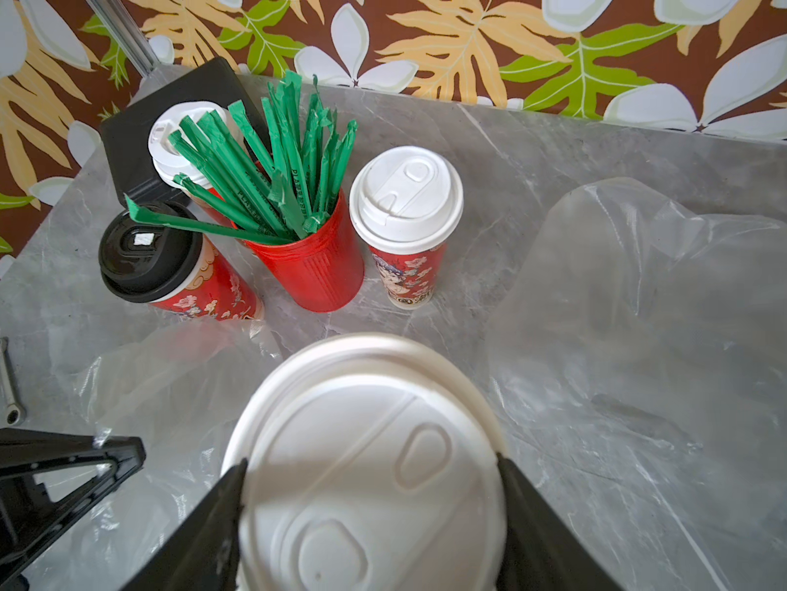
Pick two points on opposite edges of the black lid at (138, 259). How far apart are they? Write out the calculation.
True size ≈ 7.9 cm
Edges: (99, 248), (188, 274)
Apparent size = √((188 - 99)² + (274 - 248)²) = 93 px
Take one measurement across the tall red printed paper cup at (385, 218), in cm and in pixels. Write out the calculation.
True size ≈ 8.0 cm
Edges: (349, 205), (446, 240)
Apparent size = √((446 - 349)² + (240 - 205)²) = 103 px
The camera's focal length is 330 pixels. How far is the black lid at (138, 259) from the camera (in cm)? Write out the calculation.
Depth = focal length · true size / apparent size = 330 · 7.9 / 93 = 28.0 cm
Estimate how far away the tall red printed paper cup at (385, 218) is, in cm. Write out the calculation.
Depth = focal length · true size / apparent size = 330 · 8.0 / 103 = 25.6 cm
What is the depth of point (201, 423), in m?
0.40
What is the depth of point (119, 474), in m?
0.20
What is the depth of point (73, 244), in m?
0.54
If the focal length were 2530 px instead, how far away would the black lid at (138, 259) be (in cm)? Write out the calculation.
Depth = focal length · true size / apparent size = 2530 · 7.9 / 93 = 214.9 cm
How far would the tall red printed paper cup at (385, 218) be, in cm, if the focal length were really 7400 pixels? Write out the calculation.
Depth = focal length · true size / apparent size = 7400 · 8.0 / 103 = 574.8 cm
